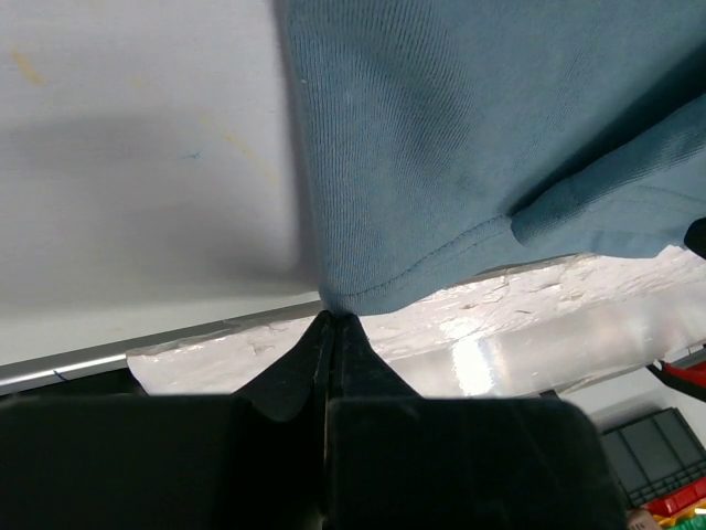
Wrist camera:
I want the one farther from the camera, the point at (259,324) or the shirt at (463,155). The point at (259,324)
I want the one farther from the camera, the point at (364,77) or the point at (632,491). The point at (632,491)
I want the one farther from the camera, the point at (610,406) or the point at (432,305). The point at (610,406)
I want the one farther from the camera, the point at (99,98) or the point at (525,264). The point at (525,264)
